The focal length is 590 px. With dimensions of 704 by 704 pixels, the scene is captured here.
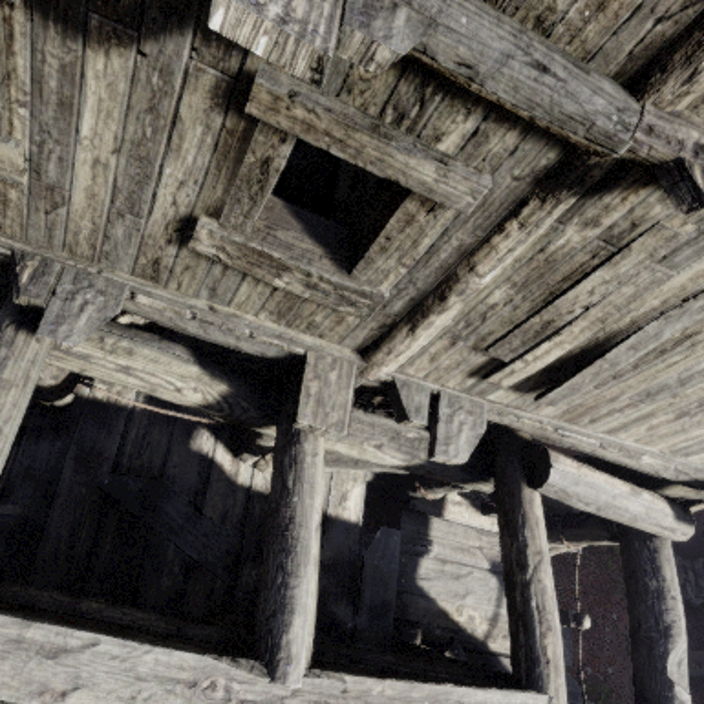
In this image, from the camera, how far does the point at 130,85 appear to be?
290 centimetres

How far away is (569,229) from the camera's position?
3.47 metres

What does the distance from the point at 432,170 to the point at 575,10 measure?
3.06 ft

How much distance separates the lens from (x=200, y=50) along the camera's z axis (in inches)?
107

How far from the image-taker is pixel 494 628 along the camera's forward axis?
8.15 metres

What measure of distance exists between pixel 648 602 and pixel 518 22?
619cm

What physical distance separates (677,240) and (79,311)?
3817mm

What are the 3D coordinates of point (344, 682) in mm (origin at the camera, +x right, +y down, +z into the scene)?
(-59, 2161, 3861)

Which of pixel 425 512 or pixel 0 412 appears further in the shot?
pixel 425 512

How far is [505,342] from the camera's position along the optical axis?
174 inches

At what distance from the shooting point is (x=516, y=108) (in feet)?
8.94

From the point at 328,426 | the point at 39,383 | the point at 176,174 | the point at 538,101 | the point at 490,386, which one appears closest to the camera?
the point at 538,101

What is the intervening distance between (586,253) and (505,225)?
0.55 m

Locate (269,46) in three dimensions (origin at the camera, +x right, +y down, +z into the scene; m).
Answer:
(-0.29, -1.06, 2.00)

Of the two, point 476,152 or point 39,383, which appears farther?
point 39,383

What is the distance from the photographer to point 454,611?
7.93m

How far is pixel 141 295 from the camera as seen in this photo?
170 inches

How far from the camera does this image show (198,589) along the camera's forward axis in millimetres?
6460

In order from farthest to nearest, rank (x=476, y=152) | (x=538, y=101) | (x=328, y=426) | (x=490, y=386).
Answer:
(x=490, y=386) > (x=328, y=426) > (x=476, y=152) > (x=538, y=101)

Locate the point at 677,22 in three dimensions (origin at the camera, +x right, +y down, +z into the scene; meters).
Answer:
(1.36, -1.38, 2.51)

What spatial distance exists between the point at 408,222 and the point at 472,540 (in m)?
6.06

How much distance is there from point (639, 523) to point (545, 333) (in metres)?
2.97

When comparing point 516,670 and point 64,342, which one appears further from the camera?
point 516,670
